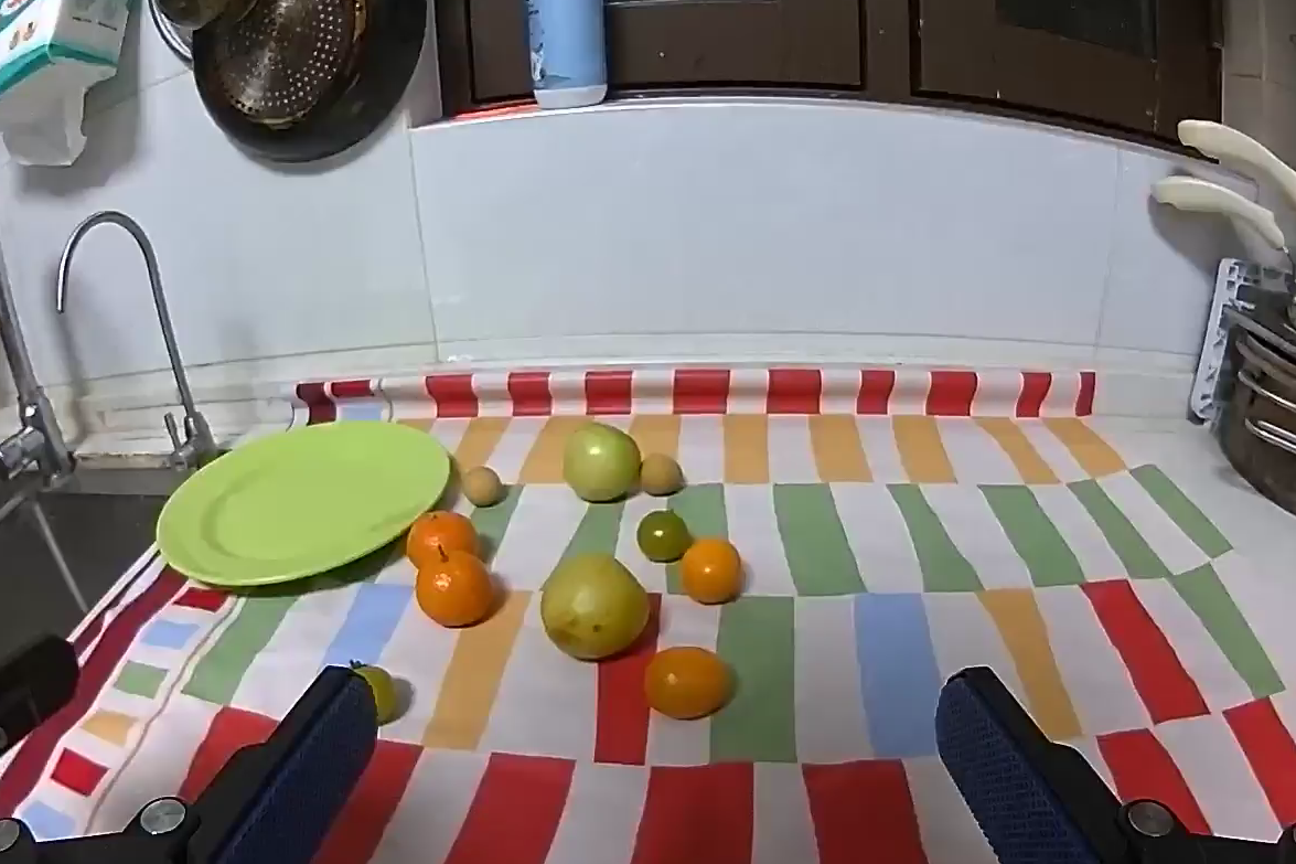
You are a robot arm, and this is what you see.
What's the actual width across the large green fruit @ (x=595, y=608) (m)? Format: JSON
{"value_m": 0.048}
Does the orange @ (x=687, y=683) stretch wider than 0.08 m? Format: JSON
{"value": false}
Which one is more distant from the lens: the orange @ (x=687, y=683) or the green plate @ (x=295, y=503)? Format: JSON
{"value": "green plate"}
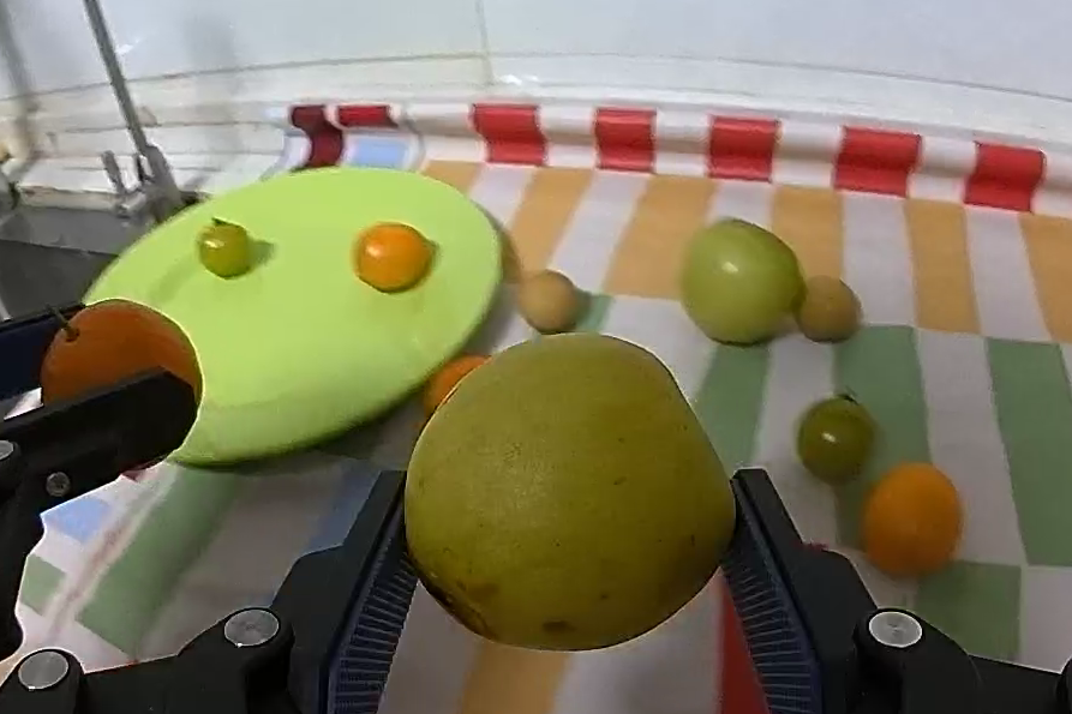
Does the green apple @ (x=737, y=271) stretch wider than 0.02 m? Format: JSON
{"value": true}
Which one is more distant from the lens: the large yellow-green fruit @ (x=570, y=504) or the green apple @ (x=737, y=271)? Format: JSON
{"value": "green apple"}
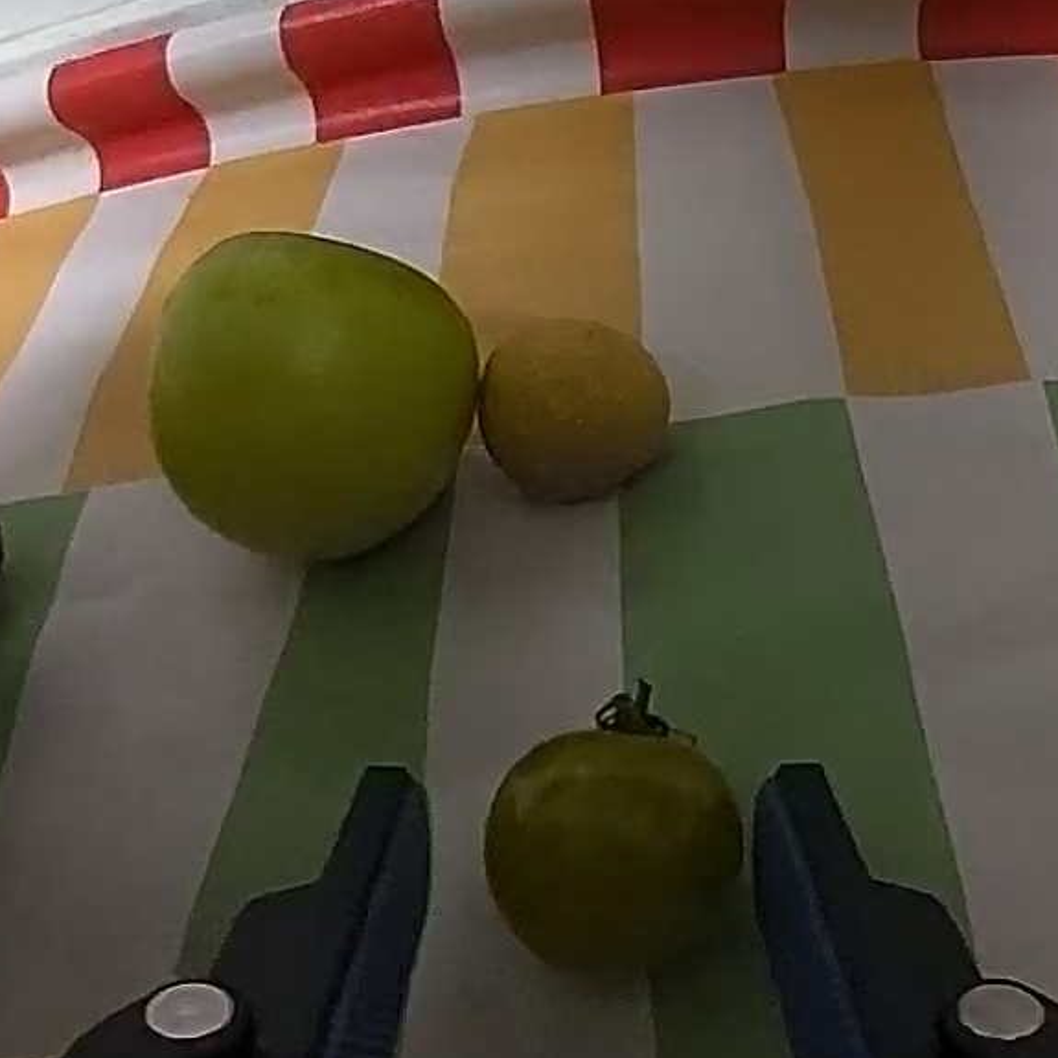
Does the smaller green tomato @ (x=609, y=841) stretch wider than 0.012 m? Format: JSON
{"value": true}
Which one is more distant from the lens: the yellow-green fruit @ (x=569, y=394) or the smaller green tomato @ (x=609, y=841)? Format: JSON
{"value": "yellow-green fruit"}
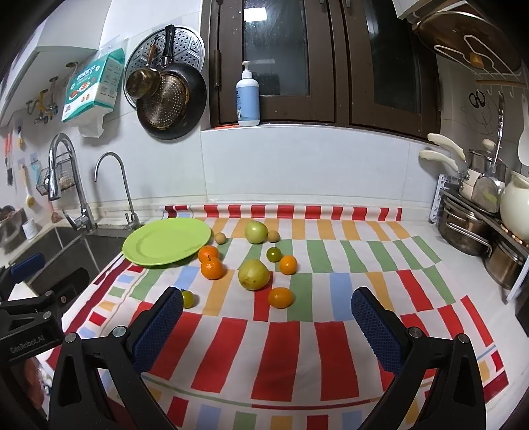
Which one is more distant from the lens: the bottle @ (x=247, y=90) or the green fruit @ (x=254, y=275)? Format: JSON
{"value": "bottle"}
